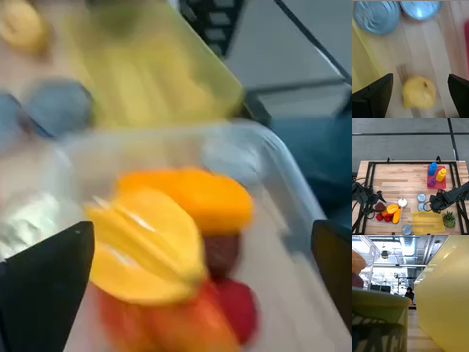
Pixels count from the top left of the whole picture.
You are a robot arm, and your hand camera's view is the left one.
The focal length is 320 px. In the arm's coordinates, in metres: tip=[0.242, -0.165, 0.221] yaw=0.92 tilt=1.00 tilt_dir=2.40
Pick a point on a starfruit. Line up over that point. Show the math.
Starfruit: pixel (144, 244)
Where the gripper would land: (170, 319)
Offset right in the image ≈ -0.021 m
Offset up in the image ≈ 0.034 m
Image right, in the arm's axes = (cos(yaw), sin(yaw)) = (cos(0.92), sin(0.92)) = (0.606, 0.796)
Image up, in the arm's axes = (-sin(yaw), cos(yaw)) = (-0.796, 0.606)
Move = offset right × image right + offset up × image up = -0.021 × (0.606, 0.796) + 0.034 × (-0.796, 0.606) = (-0.040, 0.004) m
Goal = tip + move = (0.242, -0.165) + (-0.040, 0.004) = (0.202, -0.161) m
Length of the move = √((-0.040)² + 0.004²) = 0.040 m
Lined up to begin with (within 0.02 m)? 0.040 ≥ 0.02, so no
